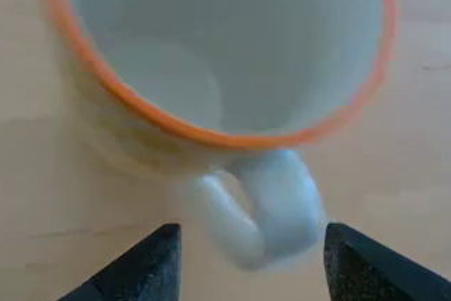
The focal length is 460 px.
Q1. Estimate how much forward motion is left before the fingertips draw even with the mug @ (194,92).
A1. Around 0.111m to go.

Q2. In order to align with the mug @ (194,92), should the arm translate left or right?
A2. left

